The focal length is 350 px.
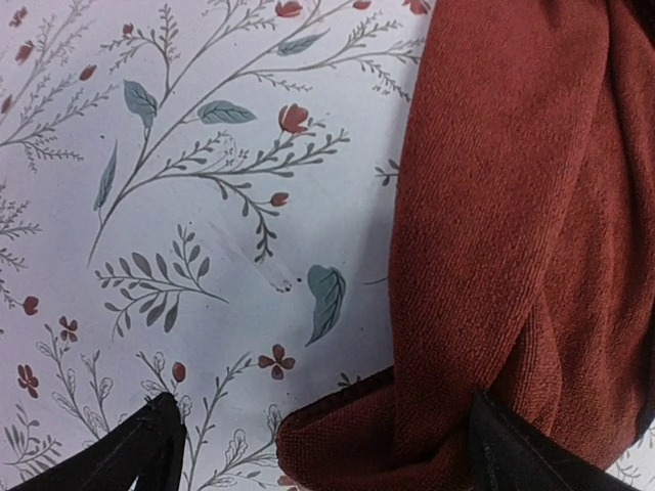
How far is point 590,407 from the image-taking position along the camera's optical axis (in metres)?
0.097

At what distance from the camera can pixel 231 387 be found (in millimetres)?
118

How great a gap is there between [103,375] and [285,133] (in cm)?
12.3

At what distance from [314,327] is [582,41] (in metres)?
0.174

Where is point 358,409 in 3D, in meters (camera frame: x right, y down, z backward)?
(0.011, 0.054, -0.102)

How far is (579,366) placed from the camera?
0.336 ft

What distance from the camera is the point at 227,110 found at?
122 mm

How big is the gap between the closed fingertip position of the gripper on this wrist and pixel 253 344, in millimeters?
39

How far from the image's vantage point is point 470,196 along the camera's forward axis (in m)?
0.102

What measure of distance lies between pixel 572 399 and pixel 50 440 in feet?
0.767

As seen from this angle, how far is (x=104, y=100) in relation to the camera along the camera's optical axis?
12.3 centimetres

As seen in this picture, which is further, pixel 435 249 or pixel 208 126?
pixel 208 126

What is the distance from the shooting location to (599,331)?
10.4 cm

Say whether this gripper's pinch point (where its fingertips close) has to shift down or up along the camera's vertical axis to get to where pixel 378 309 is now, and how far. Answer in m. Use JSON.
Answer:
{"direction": "up", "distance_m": 0.028}

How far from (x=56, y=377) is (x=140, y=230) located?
0.084 m

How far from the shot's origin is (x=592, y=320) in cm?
10.6

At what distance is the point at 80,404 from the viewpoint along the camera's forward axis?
0.383 ft

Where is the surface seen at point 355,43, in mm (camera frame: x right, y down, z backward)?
(12, -79, -124)

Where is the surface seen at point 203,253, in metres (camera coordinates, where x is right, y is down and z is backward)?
(-0.043, 0.005, -0.120)

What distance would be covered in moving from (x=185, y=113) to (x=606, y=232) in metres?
0.177

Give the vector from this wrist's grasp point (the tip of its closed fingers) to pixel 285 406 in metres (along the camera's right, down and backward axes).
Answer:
(-0.015, 0.009, -0.023)

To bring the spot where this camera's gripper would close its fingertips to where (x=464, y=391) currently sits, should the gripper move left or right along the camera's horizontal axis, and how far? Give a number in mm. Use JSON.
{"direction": "right", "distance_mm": 40}
